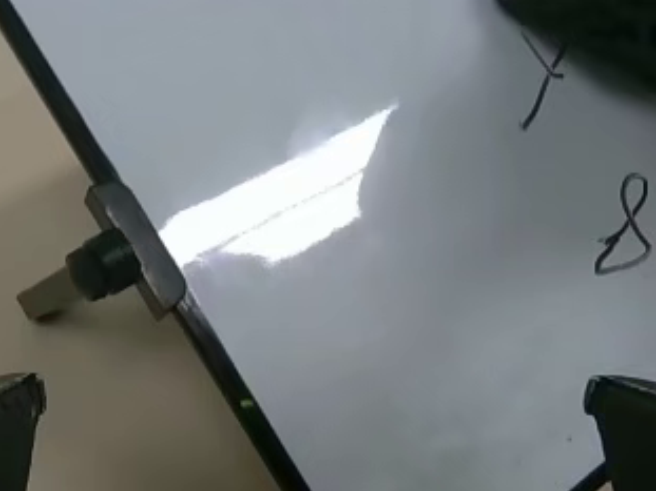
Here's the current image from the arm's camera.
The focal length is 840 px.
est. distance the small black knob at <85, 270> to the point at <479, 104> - 5 in
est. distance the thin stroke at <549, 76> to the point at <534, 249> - 2 in
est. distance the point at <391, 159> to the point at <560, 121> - 2 in
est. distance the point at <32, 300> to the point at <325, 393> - 5 in
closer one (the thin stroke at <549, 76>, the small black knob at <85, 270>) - the small black knob
